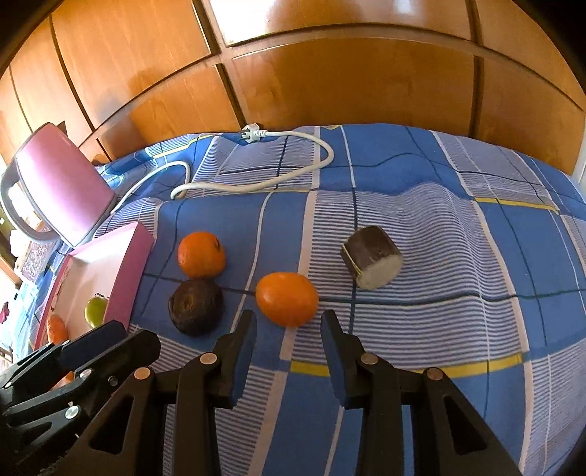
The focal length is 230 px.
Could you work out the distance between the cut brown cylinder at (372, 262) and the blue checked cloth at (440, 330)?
~6.1 cm.
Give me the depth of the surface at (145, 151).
~34.8 cm.
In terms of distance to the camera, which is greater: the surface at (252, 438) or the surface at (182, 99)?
The surface at (182, 99).
